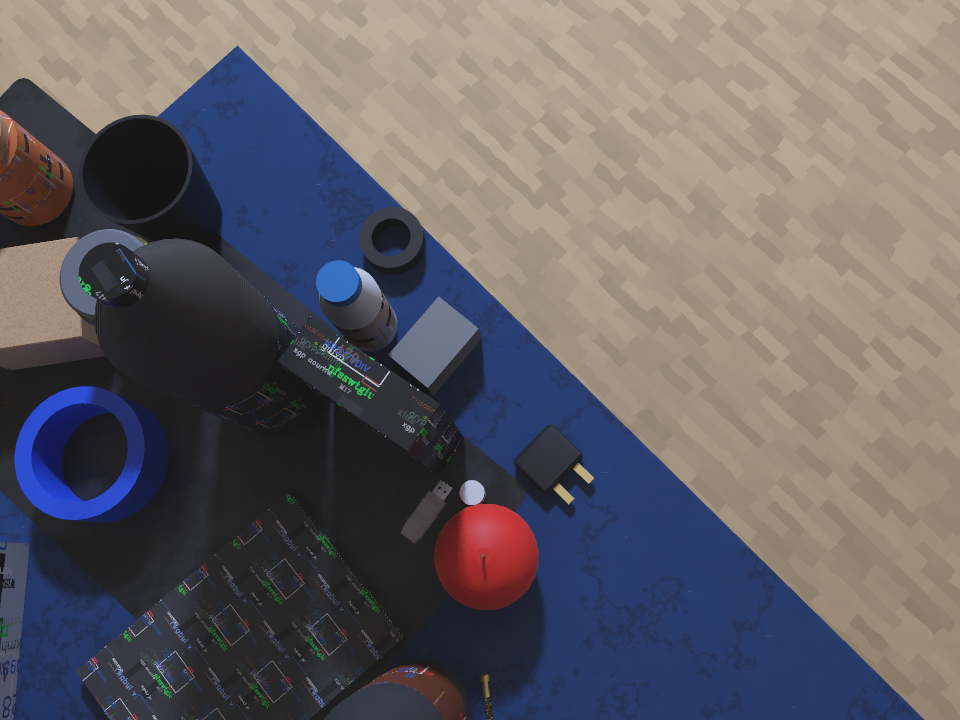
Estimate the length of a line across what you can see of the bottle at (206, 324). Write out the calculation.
Actual span ~ 8.5 cm
Edges: (175, 396), (232, 268)
Span in the image = sqrt((232 - 175)**2 + (396 - 268)**2) = 140 px
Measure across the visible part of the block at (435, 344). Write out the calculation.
Actual span ~ 4.6 cm
Edges: (413, 326), (458, 364)
Span in the image = sqrt((458 - 413)**2 + (364 - 326)**2) = 59 px
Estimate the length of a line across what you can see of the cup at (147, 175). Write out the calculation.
Actual span ~ 11.3 cm
Edges: (87, 147), (220, 209)
Span in the image = sqrt((220 - 87)**2 + (209 - 147)**2) = 147 px
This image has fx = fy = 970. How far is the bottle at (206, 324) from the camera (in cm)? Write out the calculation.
Depth = focal length * actual span / span in the image = 970 * 8.5 / 140 = 58.9 cm
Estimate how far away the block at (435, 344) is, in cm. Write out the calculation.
Depth = focal length * actual span / span in the image = 970 * 4.6 / 59 = 75.6 cm
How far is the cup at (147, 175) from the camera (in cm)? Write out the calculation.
Depth = focal length * actual span / span in the image = 970 * 11.3 / 147 = 74.6 cm
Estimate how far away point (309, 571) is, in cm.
74.0
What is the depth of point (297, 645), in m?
0.73
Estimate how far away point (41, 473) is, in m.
0.75
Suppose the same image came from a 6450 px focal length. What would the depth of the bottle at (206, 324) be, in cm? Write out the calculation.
Depth = focal length * actual span / span in the image = 6450 * 8.5 / 140 = 391.6 cm
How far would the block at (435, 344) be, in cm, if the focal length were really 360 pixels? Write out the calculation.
Depth = focal length * actual span / span in the image = 360 * 4.6 / 59 = 28.1 cm
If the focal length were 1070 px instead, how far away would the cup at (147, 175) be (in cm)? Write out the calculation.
Depth = focal length * actual span / span in the image = 1070 * 11.3 / 147 = 82.3 cm
